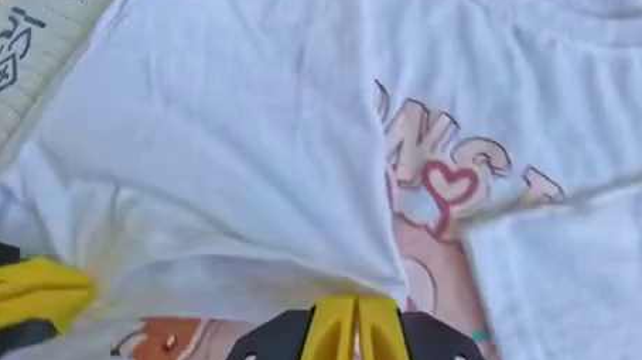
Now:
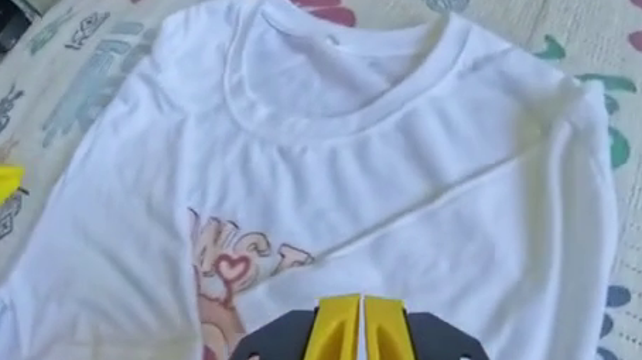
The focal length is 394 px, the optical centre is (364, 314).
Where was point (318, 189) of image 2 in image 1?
[573, 106]
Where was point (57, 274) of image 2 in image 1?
[110, 150]
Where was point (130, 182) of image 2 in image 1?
[254, 18]
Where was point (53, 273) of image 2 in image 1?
[101, 148]
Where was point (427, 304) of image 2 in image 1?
out of view
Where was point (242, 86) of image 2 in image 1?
out of view
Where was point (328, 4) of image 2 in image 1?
out of view
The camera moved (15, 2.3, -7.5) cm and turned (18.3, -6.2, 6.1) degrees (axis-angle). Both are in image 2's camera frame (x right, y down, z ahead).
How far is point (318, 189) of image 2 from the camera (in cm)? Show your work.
Match in image 1: (573, 106)
Lens distortion: too large to triangulate
Depth by eye ≈ 26.1 cm
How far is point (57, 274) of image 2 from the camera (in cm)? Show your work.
Match in image 1: (110, 150)
Lens distortion: too large to triangulate
Depth by eye ≈ 29.5 cm
